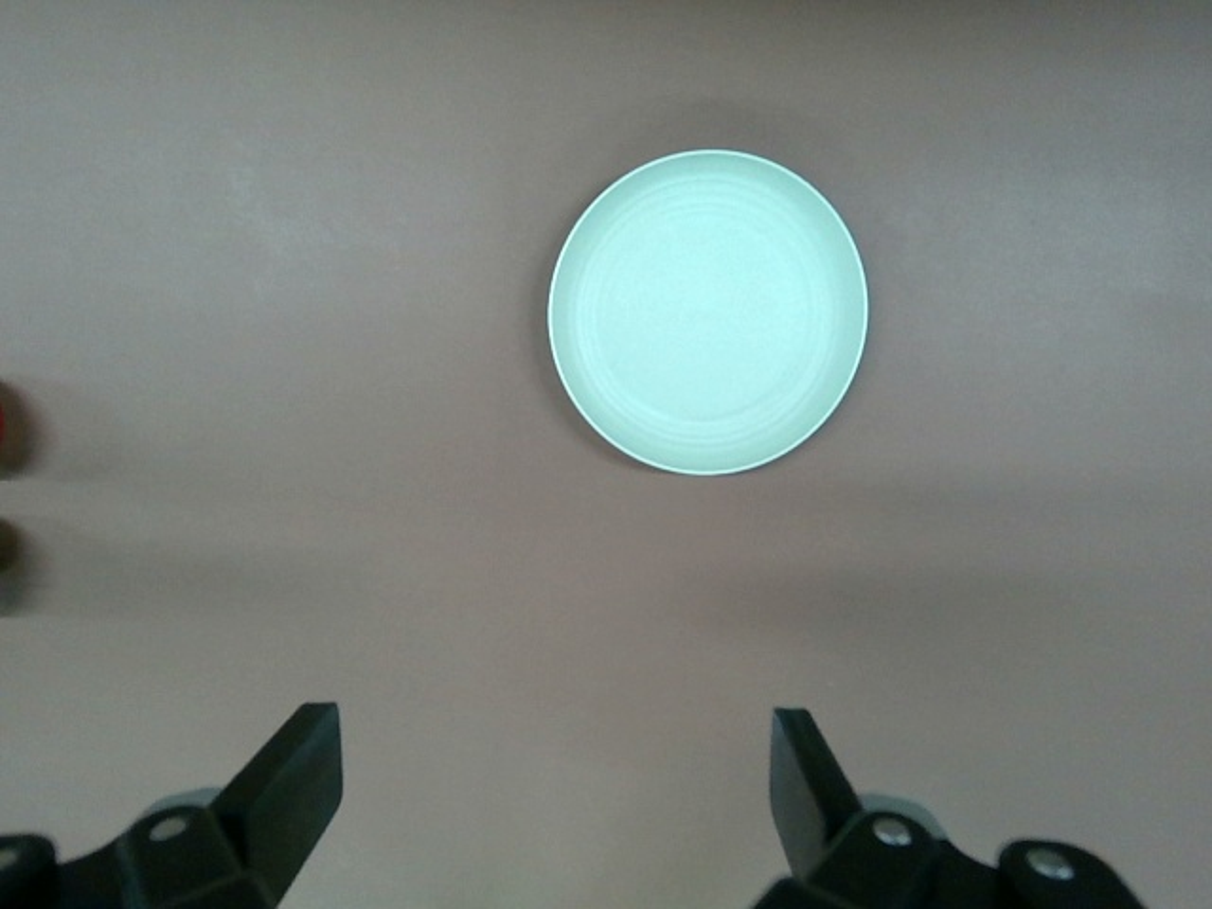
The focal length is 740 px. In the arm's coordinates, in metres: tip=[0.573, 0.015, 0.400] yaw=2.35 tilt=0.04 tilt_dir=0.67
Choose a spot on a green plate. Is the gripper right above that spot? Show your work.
Green plate: pixel (709, 303)
Going straight down, the gripper lands at: (593, 454)
Error right in the image ~ 0.086 m
Error up in the image ~ 0.110 m
Image right, in the arm's axes = (cos(yaw), sin(yaw)) = (cos(2.35), sin(2.35)) = (-0.703, 0.711)
Image up, in the arm's axes = (-sin(yaw), cos(yaw)) = (-0.711, -0.703)
Move = error right * image right + error up * image up = 0.086 * (-0.703, 0.711) + 0.110 * (-0.711, -0.703) = (-0.139, -0.016) m
Goal = tip + move = (0.573, 0.015) + (-0.139, -0.016) = (0.434, -0.001) m
Distance to move = sqrt((-0.139)**2 + (-0.016)**2) = 0.140 m
Lined up (within 0.02 m)? 0.140 >= 0.02, so no
